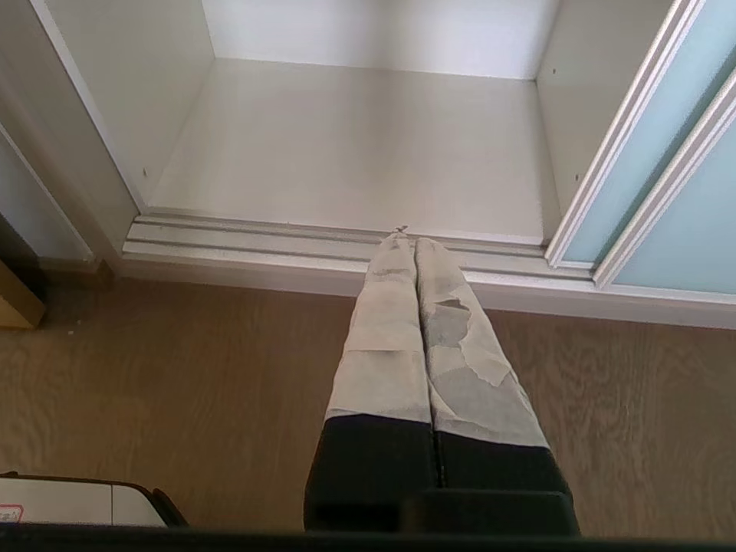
What's the depth of the floor @ 103,384 in this frame in centimeters?
77.0 cm

Give me the range from the camera to the spot at pixel 162,266. Give it in centimeters.
84.0 cm

Estimate the real-world distance between the spot at pixel 119,250 and the spot at pixel 119,180. Give it in centimeters.
11.5 cm

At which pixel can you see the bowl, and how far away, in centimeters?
not in frame

